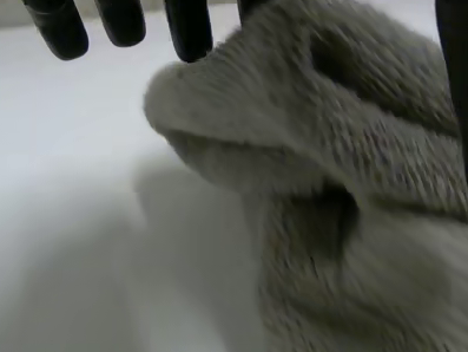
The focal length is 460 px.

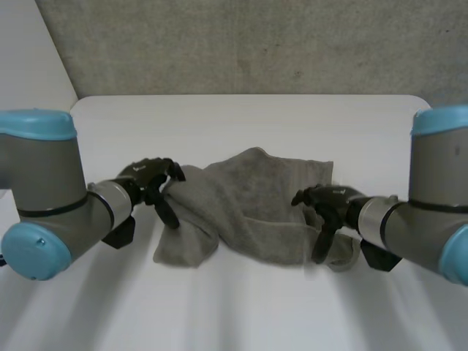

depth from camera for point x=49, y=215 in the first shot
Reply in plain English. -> Looks like 0.308 metres.
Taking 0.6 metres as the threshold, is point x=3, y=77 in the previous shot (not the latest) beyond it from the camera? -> no
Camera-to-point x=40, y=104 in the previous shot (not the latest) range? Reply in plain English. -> Looks like 0.431 metres.
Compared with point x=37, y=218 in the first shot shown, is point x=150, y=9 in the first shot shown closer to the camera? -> no
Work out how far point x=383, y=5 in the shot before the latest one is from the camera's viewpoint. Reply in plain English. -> Maybe 0.693 metres.
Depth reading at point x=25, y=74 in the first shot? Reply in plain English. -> It's about 0.486 metres away.
